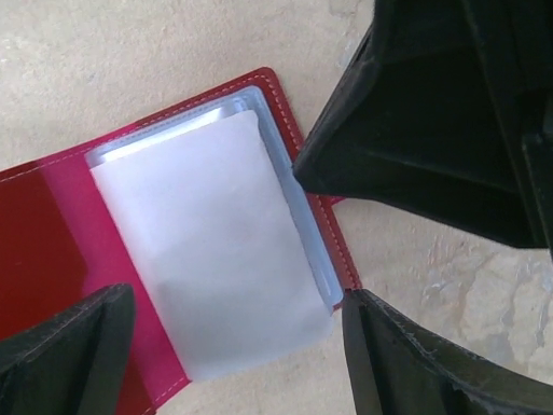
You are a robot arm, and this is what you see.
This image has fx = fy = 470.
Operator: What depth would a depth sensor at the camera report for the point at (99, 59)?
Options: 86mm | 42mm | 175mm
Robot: 175mm
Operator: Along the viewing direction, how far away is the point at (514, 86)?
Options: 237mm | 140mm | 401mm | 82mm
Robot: 82mm
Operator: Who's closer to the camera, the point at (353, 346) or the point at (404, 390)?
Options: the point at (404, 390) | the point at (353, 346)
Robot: the point at (404, 390)
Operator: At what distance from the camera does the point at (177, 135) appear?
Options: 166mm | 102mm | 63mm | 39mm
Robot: 166mm
